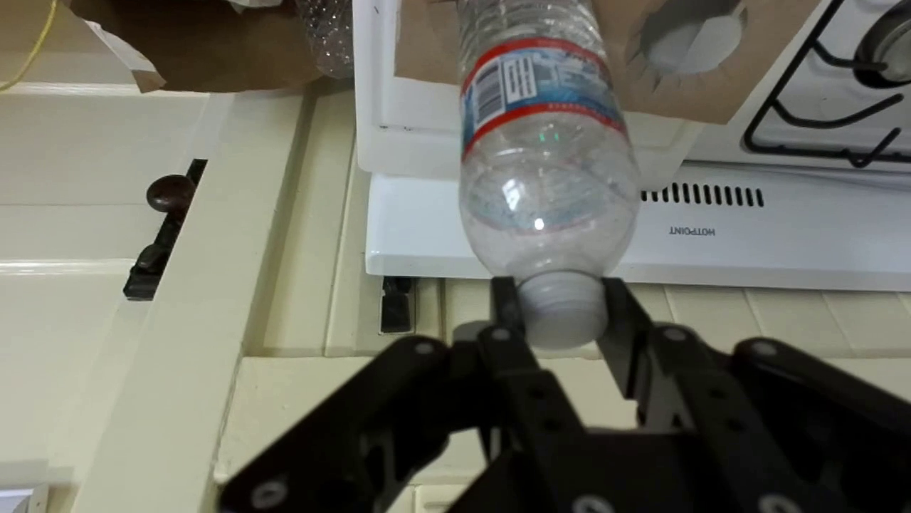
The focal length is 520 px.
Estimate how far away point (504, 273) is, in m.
0.174
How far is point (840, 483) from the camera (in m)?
0.103
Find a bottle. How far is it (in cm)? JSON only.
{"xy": [549, 184], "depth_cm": 16.7}
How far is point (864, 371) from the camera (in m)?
0.480
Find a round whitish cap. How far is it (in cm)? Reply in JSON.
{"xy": [561, 296], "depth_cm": 15.5}
